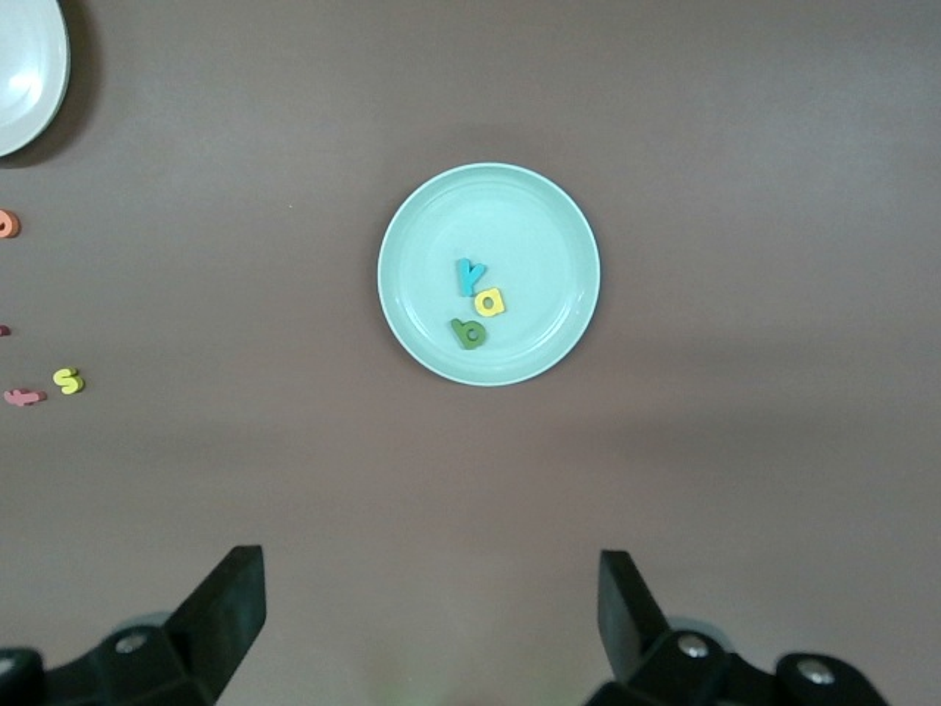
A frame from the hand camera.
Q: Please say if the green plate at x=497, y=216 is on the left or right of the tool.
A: right
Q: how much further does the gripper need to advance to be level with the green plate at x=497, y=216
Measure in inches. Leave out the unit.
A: 14.5
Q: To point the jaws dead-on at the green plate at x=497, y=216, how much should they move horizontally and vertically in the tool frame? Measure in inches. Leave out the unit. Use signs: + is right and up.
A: (1.4, 5.6)
